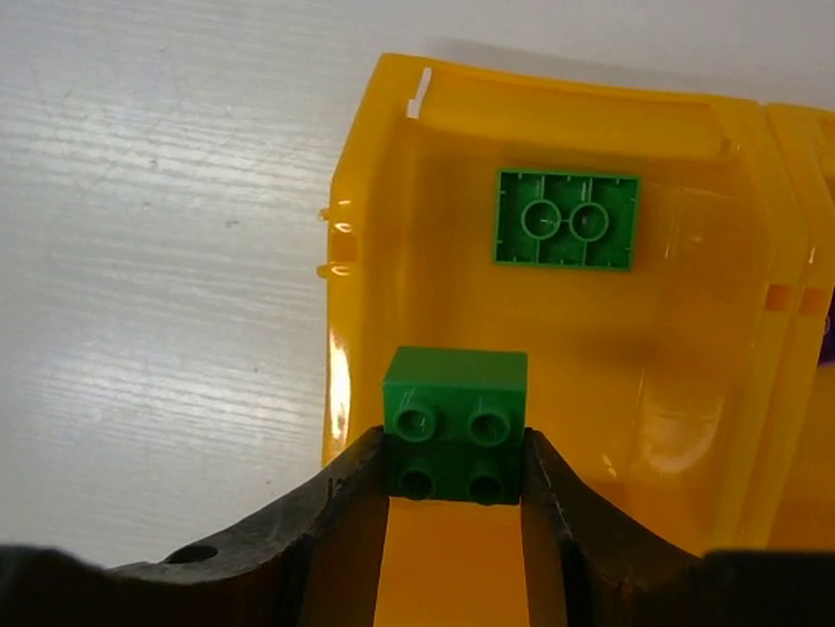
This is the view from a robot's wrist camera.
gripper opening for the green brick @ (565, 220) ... 3.1 centimetres.
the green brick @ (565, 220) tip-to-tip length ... 4.5 centimetres.
